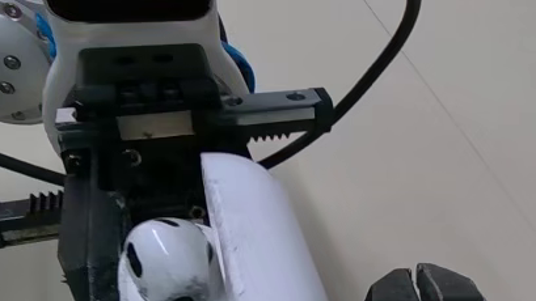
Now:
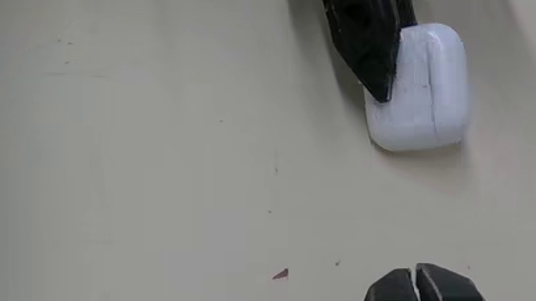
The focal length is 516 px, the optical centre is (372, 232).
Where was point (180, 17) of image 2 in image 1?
out of view
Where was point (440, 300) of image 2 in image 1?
on the gripper
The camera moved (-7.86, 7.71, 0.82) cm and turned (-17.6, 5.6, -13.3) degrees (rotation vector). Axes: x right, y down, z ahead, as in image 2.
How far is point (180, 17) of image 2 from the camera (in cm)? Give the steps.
In image 1: out of view, so can't triangulate
Depth ≈ 22.6 cm
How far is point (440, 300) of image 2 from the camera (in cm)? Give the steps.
In image 1: it moves with the camera, so can't triangulate
Depth ≈ 7.6 cm
